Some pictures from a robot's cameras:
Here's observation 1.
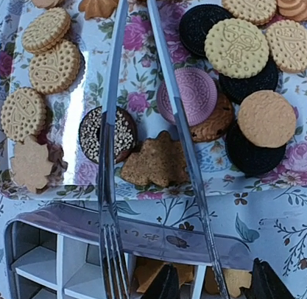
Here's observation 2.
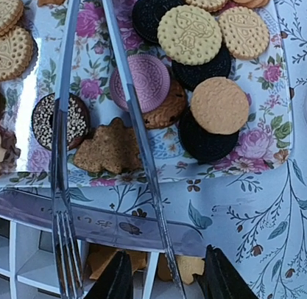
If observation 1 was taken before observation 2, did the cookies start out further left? no
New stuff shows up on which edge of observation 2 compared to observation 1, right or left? right
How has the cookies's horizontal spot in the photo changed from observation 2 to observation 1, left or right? right
